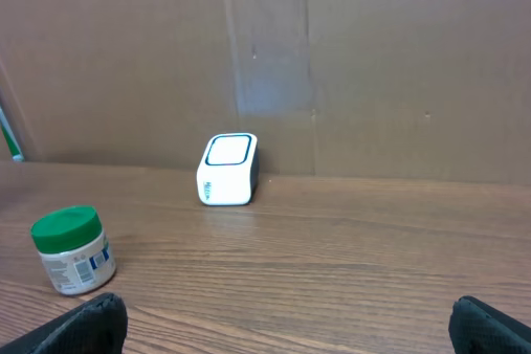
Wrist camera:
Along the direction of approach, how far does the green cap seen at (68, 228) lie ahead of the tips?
24.2 centimetres
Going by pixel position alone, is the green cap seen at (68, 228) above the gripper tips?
yep
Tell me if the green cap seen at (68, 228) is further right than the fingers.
nope
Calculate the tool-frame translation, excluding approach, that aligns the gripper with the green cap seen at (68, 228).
left by 24.3 centimetres, then down by 12.3 centimetres
